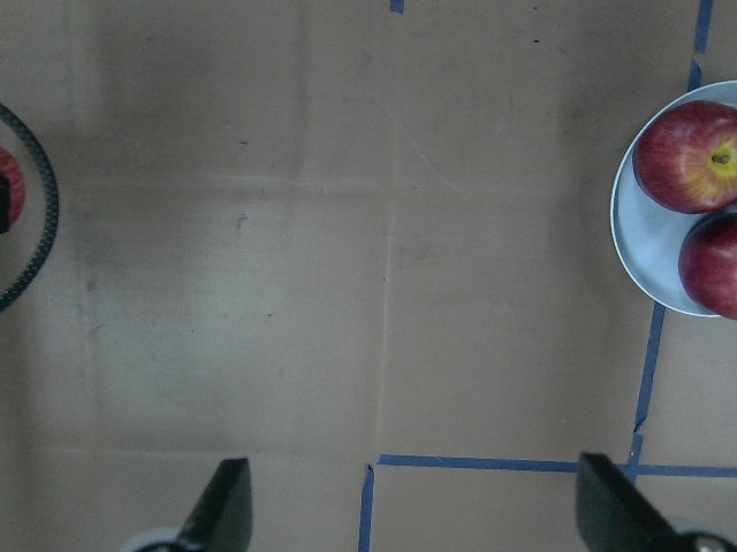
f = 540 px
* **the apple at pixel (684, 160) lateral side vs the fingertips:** right
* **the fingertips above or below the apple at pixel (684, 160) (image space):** below
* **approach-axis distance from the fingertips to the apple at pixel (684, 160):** 0.212 metres
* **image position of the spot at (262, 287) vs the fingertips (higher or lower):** higher
